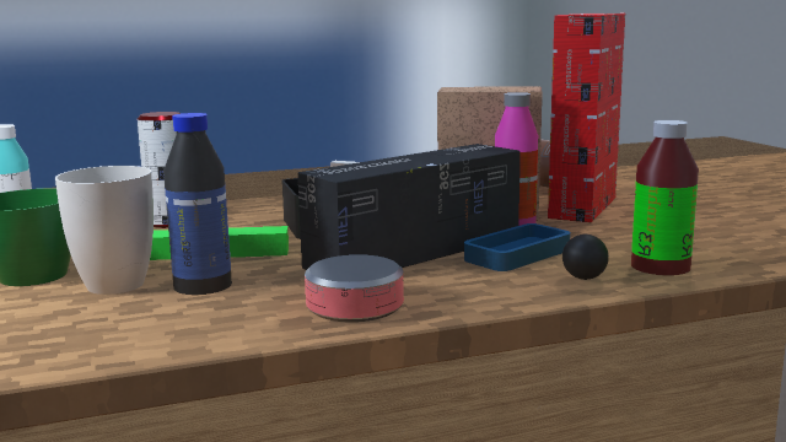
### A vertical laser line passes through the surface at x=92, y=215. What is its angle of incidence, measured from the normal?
88 deg

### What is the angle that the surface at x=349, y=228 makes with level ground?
90 deg

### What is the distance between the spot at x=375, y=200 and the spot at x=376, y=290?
131 millimetres

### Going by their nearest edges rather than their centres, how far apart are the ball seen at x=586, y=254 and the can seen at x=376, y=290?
161 millimetres

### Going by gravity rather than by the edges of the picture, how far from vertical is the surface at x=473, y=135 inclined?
0 deg

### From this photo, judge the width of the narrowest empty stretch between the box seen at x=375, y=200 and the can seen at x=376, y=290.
17 millimetres

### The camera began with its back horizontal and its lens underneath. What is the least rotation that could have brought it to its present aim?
75 deg

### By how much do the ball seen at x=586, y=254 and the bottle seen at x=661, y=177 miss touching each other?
40 millimetres

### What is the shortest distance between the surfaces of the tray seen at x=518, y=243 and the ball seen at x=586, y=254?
44 millimetres

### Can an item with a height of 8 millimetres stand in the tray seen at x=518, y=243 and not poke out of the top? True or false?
true

